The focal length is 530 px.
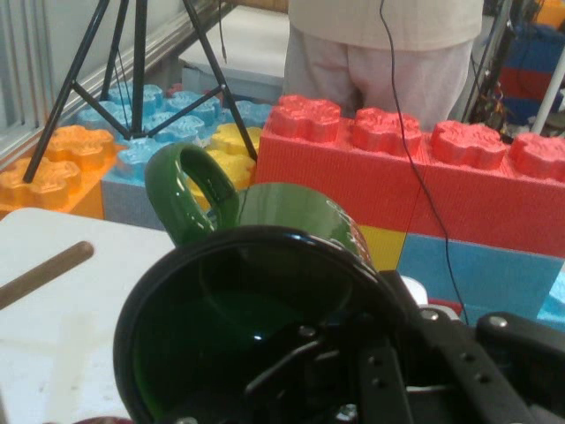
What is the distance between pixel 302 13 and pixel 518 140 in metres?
0.487

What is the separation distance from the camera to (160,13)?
1.772 meters

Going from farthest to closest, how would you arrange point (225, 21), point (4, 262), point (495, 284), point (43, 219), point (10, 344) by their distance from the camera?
1. point (225, 21)
2. point (495, 284)
3. point (43, 219)
4. point (4, 262)
5. point (10, 344)

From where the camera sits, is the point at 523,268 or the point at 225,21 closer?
the point at 523,268

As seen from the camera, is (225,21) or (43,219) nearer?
(43,219)

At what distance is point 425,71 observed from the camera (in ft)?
3.547

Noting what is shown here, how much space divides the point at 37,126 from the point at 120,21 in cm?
29.1

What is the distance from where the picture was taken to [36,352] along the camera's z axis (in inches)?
22.31

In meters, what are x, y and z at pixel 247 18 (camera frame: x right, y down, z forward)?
(-0.127, -0.686, 1.917)

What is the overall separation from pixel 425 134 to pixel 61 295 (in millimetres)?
751

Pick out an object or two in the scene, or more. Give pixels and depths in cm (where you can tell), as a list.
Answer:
- green mug (264, 309)
- person (388, 53): 103.3 cm

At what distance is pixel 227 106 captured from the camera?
1.457m

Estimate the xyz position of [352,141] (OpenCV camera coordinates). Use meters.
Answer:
(0.130, -0.130, 1.000)

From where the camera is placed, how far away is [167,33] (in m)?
1.806

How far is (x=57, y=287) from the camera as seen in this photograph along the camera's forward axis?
2.120 ft

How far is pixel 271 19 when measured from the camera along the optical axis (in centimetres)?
194.5

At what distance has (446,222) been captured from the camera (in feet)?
3.341
